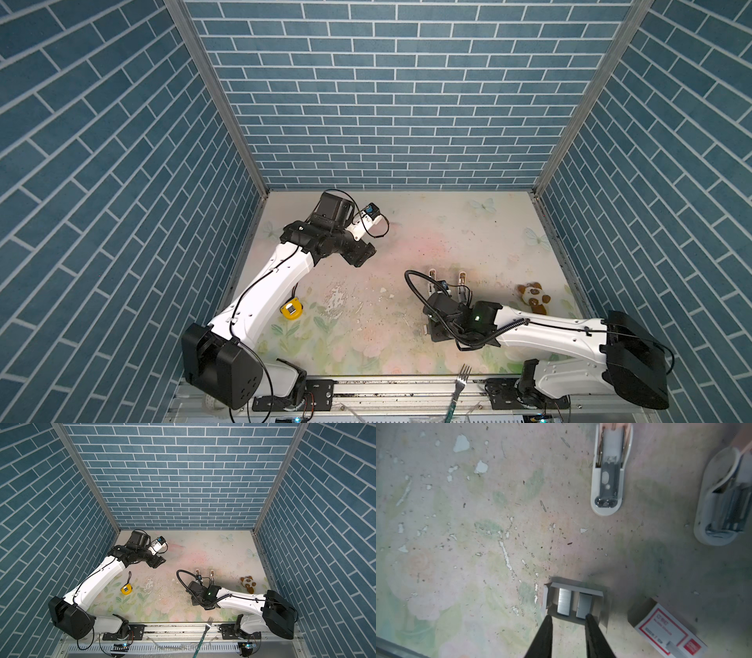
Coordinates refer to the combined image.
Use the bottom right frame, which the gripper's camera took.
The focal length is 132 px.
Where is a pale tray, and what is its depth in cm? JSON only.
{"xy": [575, 588], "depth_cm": 13.0}
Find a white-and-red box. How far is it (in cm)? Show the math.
Position in the image: (665, 630)
Edges: (653, 646), (677, 619)
Span in pixels = sqrt((677 - 653)^2 + (646 - 619)^2) = 36 px
True span: about 2.9 cm
Distance = focal length * true span / span in pixels = 132 * 2.9 / 36 = 10.6 cm
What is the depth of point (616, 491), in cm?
10.9
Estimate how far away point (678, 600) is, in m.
0.120
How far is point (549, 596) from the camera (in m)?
0.130
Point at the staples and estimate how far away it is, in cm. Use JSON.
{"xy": [564, 604], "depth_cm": 13.0}
